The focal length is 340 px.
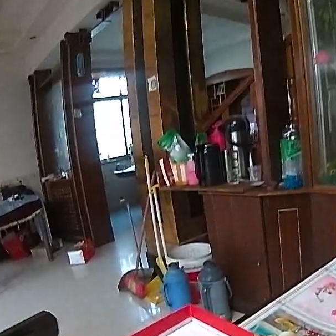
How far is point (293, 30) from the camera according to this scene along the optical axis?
1.496 metres

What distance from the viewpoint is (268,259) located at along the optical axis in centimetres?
160.2

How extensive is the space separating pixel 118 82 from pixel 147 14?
3.859 m

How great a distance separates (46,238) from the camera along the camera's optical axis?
12.083 feet

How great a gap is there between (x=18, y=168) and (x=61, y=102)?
1.257 meters

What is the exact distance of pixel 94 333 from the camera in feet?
6.201

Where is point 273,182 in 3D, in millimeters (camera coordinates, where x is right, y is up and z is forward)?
(534, -69, 1694)

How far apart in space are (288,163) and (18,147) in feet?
14.226

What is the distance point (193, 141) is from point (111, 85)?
3966 mm

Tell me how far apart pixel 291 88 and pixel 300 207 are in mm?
666

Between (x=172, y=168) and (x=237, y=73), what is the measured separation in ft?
14.079

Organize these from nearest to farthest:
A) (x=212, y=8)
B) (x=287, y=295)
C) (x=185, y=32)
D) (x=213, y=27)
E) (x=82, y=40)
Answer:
(x=287, y=295) → (x=185, y=32) → (x=82, y=40) → (x=212, y=8) → (x=213, y=27)

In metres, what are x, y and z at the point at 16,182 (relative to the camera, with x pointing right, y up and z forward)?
(-2.280, -0.083, 4.791)

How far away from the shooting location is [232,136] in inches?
78.13

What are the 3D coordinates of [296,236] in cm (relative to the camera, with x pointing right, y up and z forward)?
(62.7, -32.9, 156.5)

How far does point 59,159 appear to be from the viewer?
15.118ft

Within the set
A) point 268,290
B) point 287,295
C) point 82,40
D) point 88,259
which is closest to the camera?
point 287,295

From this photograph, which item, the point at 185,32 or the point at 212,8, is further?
the point at 212,8

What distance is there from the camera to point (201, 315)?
457mm

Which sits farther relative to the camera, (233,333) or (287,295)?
(287,295)

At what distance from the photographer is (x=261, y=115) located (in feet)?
5.553

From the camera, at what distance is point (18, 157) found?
4833 mm

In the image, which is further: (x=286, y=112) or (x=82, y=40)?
(x=82, y=40)
